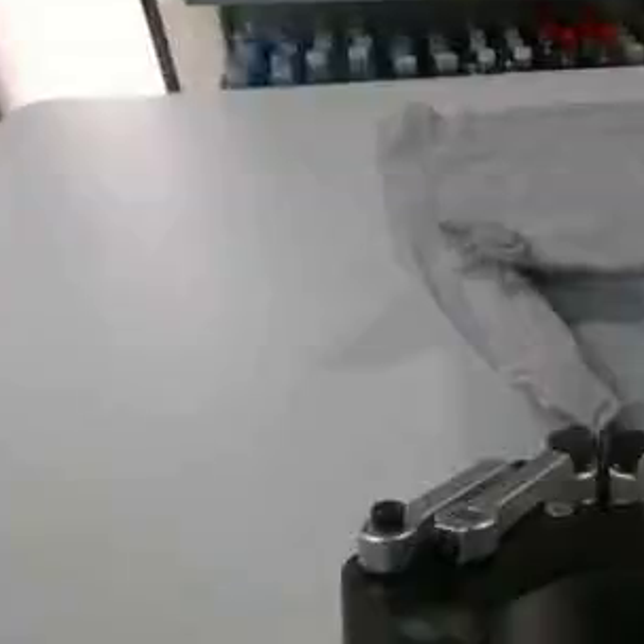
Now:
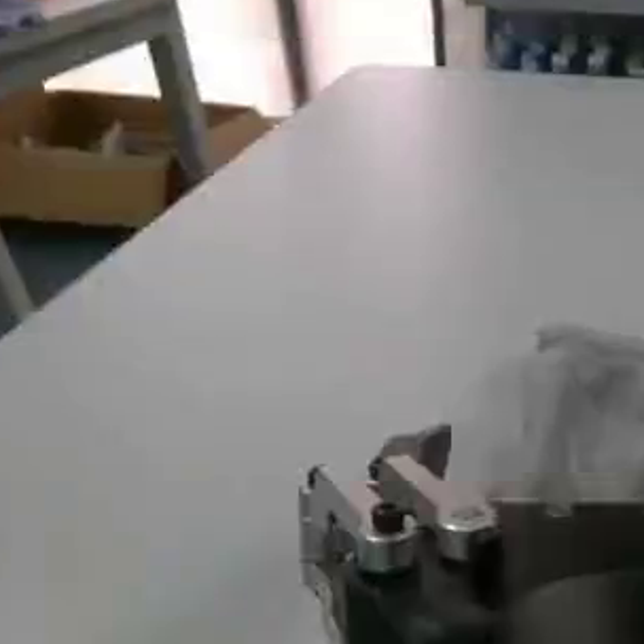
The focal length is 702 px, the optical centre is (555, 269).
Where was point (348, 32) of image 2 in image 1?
[40, 53]
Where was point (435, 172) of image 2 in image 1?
[155, 247]
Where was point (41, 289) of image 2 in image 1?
out of view
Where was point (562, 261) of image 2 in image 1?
[356, 353]
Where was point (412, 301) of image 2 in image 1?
[133, 477]
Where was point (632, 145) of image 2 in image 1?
[418, 164]
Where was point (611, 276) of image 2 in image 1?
[426, 362]
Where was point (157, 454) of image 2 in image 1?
out of view
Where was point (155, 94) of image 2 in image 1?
out of view
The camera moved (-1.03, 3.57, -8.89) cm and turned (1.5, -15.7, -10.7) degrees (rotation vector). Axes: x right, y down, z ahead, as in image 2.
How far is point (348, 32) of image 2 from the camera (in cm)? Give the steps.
In image 1: (40, 53)
Lens distortion: too large to triangulate
Depth ≈ 204.3 cm
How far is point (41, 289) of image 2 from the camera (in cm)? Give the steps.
In image 1: out of view, so can't triangulate
Depth ≈ 164.5 cm
